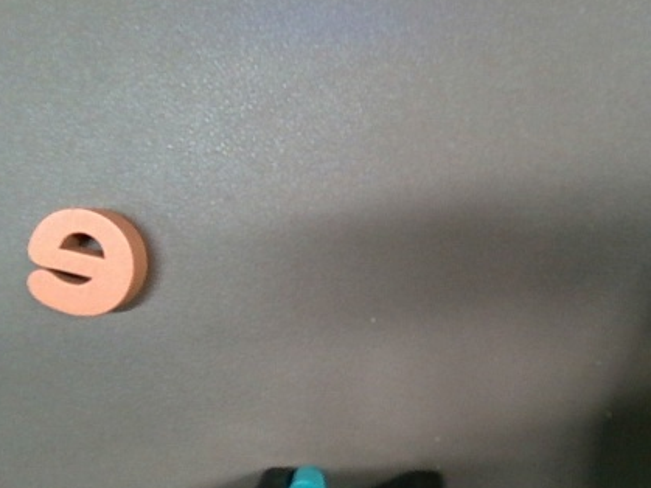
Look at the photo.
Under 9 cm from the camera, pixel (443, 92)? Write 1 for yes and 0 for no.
0
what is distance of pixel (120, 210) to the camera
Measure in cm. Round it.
15 cm.
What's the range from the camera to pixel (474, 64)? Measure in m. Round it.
0.14 m.
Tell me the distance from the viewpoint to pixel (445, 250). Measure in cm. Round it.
14 cm.
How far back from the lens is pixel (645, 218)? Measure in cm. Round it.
14 cm.
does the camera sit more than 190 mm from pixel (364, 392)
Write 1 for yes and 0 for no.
0
